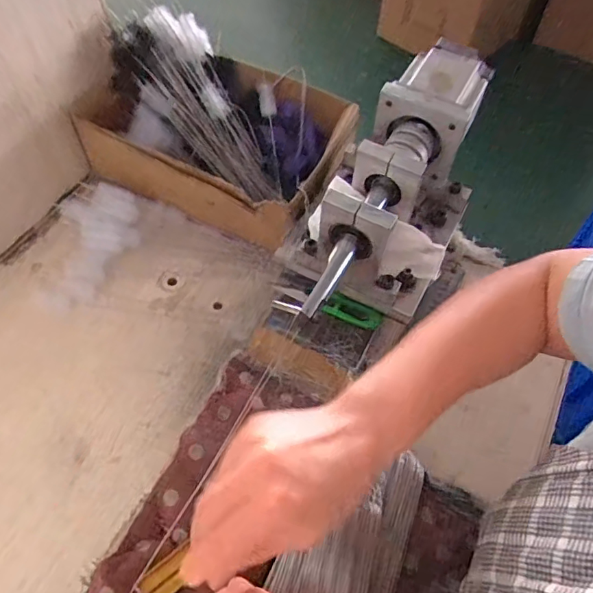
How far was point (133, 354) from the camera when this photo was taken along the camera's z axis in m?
0.524

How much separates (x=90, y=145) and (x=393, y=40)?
6.725ft

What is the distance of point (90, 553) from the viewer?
42.2 centimetres

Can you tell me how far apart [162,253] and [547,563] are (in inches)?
18.51

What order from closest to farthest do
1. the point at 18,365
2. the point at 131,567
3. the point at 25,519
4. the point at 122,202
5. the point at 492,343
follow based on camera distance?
1. the point at 492,343
2. the point at 131,567
3. the point at 25,519
4. the point at 18,365
5. the point at 122,202

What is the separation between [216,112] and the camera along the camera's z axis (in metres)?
0.598

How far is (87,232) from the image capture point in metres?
0.573

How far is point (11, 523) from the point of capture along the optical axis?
439mm

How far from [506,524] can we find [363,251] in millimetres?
229

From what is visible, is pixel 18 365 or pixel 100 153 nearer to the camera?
pixel 18 365

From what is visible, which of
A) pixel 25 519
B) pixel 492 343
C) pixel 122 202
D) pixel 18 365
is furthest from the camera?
pixel 122 202

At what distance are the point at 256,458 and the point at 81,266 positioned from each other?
1.290 ft

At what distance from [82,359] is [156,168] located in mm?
223

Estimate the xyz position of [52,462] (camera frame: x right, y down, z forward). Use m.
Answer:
(-0.223, 0.152, 0.464)

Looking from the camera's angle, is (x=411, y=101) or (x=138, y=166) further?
(x=138, y=166)

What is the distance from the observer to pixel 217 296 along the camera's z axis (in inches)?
22.29

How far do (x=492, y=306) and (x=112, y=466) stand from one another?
0.361 m

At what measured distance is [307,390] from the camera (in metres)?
0.444

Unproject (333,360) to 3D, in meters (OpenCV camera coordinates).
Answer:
(0.035, 0.061, 0.472)

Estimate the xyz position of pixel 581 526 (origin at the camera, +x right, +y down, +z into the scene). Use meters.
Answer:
(0.142, 0.114, 0.242)

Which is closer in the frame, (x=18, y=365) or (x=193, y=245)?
(x=18, y=365)

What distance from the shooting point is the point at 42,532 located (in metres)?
0.434

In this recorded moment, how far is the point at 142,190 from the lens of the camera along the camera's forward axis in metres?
0.628
